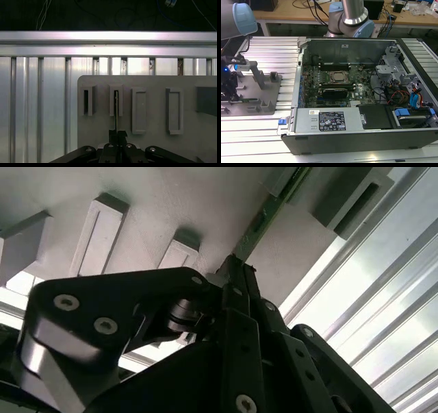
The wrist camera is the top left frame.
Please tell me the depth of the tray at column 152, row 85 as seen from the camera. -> Roughly 0.180 meters
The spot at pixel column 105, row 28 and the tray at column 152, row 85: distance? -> Roughly 0.938 meters
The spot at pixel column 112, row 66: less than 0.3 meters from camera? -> Yes
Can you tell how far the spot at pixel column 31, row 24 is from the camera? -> Roughly 1.035 meters
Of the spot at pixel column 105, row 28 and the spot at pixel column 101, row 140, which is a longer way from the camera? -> The spot at pixel column 105, row 28
